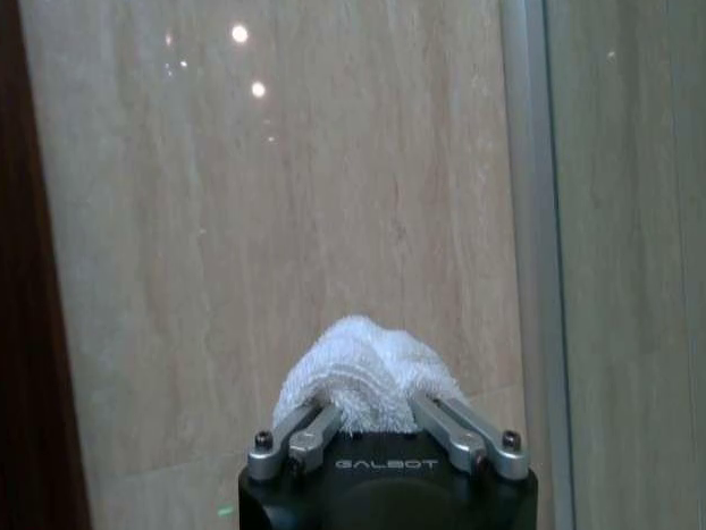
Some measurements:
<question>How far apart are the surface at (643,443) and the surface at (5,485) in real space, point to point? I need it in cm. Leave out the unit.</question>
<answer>72</answer>
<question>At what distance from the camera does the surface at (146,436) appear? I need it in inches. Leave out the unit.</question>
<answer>15</answer>
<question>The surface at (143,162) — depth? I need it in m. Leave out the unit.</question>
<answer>0.38</answer>
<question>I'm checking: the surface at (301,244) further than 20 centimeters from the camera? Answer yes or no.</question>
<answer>Yes.</answer>
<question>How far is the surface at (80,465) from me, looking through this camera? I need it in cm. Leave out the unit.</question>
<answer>37</answer>
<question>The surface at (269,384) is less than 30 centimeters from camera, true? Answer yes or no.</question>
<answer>No.</answer>
